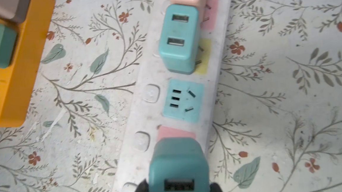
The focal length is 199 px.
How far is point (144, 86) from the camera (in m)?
0.190
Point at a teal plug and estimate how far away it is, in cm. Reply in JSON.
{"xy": [178, 183], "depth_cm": 8.1}
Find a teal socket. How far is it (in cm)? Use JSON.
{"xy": [182, 99], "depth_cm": 18.4}
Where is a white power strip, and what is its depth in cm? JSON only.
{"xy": [143, 119], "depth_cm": 18.5}
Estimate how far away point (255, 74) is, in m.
0.209
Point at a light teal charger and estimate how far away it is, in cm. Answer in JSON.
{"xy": [178, 36], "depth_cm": 14.7}
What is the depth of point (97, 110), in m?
0.224
